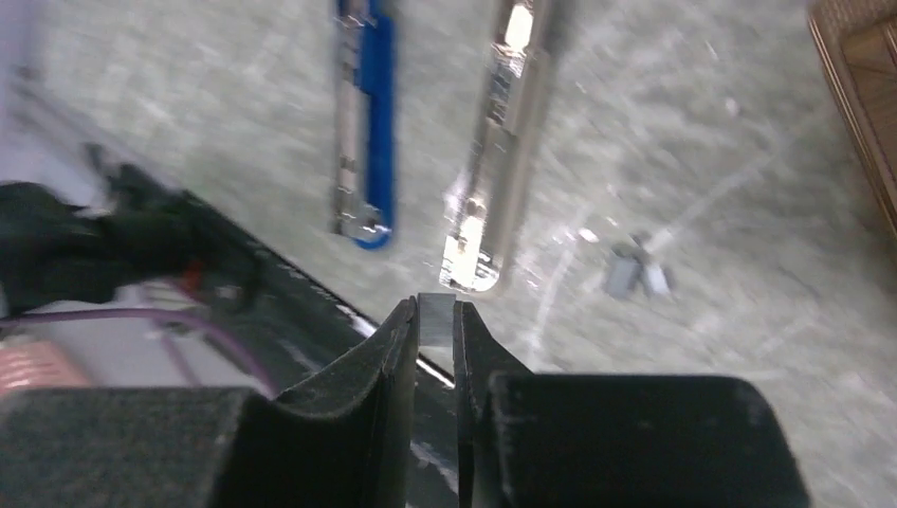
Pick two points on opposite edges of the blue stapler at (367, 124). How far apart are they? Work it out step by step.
Real span ≈ 3.6 cm
Opposite edges: (336, 124), (392, 125)
Span in the image = √((392 - 336)² + (125 - 124)²) = 56 px
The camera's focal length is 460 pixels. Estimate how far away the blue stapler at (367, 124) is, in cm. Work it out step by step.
Distance = focal length × real span / span in the image = 460 × 3.6 / 56 = 29.6 cm
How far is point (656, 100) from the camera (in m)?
0.238
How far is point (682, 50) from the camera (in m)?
0.228
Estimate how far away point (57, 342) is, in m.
0.566
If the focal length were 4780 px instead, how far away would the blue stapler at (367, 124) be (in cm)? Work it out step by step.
Distance = focal length × real span / span in the image = 4780 × 3.6 / 56 = 307.3 cm
